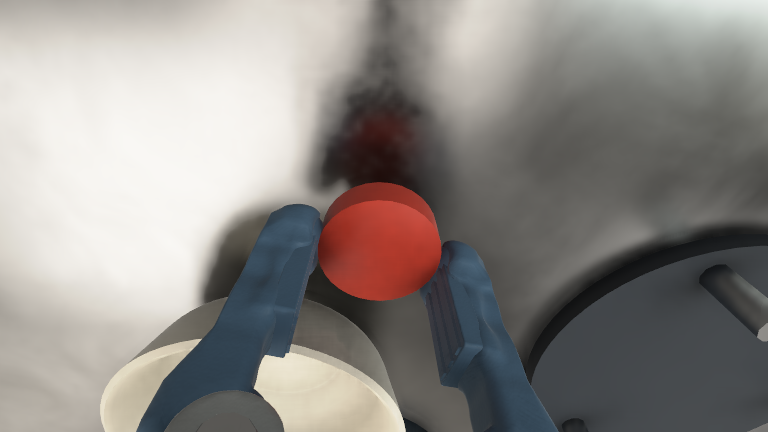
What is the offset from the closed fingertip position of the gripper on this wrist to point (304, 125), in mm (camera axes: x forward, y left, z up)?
(6, 23, 42)

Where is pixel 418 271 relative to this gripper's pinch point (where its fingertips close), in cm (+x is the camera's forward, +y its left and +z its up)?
(-1.0, -1.3, -0.4)

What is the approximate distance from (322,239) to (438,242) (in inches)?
1.30

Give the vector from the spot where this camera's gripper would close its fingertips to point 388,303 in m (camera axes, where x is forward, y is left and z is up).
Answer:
(0.048, -0.005, -0.027)

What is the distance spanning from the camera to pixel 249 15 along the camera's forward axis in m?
0.111

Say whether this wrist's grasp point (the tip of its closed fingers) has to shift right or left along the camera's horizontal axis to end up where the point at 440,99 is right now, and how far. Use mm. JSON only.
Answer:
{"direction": "right", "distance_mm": 21}

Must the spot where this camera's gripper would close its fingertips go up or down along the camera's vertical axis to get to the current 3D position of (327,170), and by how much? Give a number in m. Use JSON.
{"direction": "up", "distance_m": 0.028}

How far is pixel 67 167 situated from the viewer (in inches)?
5.31

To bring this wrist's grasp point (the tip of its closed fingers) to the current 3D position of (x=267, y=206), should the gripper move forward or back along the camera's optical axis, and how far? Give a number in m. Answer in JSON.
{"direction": "forward", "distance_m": 0.022}

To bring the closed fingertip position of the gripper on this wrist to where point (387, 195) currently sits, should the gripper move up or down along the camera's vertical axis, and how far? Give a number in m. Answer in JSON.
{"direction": "up", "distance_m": 0.018}

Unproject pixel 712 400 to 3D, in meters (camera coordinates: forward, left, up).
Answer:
(0.198, -0.168, -0.095)

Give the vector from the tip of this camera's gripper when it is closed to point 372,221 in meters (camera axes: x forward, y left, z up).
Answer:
(-0.019, 0.000, 0.011)

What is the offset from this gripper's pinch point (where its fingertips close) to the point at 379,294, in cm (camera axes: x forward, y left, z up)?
(-0.5, -0.2, -1.2)

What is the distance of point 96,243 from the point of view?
152 millimetres

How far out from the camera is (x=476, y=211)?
0.481 feet

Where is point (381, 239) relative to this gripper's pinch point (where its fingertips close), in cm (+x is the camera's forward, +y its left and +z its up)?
(-1.7, -0.2, 0.6)

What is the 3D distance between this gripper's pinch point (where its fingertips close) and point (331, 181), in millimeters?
34

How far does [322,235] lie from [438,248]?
0.109ft

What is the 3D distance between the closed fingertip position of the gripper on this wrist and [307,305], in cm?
3.8

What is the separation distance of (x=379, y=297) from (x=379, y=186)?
0.035 meters
